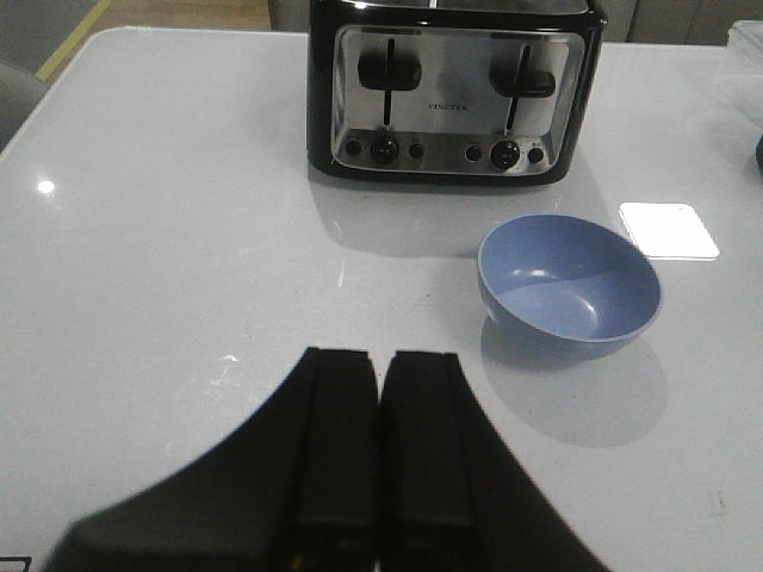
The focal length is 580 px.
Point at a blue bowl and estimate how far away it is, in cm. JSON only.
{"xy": [574, 292], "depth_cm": 49.0}
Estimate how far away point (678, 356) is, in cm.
46.1
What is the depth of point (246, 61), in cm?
79.3
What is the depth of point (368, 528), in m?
0.07
